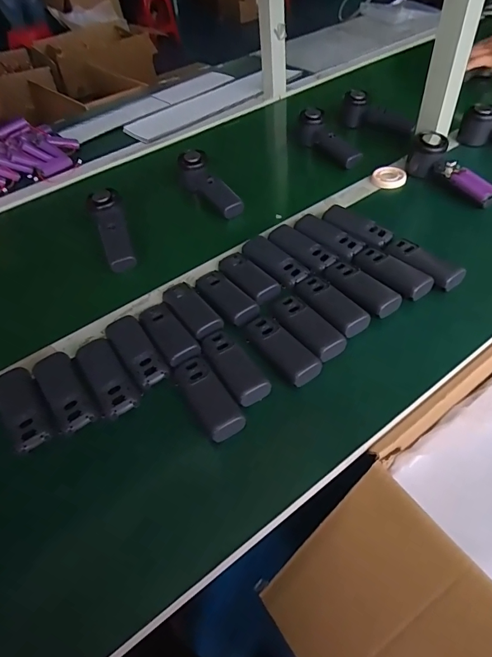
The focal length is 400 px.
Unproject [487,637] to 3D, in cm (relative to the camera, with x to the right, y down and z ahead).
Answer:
(18.9, 24.1, 31.3)

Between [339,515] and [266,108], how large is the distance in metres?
0.917

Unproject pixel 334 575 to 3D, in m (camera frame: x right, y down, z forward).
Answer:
(0.086, 0.241, 0.390)

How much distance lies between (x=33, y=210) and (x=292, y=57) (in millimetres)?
760

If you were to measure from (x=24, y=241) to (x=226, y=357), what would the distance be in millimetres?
790

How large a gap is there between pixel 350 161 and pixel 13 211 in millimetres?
677

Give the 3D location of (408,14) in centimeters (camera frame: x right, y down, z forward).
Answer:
(48.6, -93.5, 119.3)

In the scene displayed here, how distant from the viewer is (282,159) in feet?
3.482

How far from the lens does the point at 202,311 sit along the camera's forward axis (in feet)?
1.637

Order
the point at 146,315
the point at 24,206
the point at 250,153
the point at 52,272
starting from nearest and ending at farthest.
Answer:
the point at 146,315
the point at 24,206
the point at 250,153
the point at 52,272

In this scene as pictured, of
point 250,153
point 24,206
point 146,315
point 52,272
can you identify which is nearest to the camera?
point 146,315

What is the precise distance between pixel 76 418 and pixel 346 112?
0.760 metres

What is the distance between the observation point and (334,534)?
0.393 meters

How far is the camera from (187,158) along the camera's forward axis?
27.16 inches

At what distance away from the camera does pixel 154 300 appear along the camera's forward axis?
55.2cm

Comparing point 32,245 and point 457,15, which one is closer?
point 457,15

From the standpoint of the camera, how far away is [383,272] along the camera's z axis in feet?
1.697

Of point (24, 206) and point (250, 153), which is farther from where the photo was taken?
point (250, 153)

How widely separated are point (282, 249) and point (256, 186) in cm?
56.7

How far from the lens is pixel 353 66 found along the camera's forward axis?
42.15 inches

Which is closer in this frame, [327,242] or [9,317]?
[327,242]

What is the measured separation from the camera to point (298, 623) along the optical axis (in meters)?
0.408

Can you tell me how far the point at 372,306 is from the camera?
1.573 feet
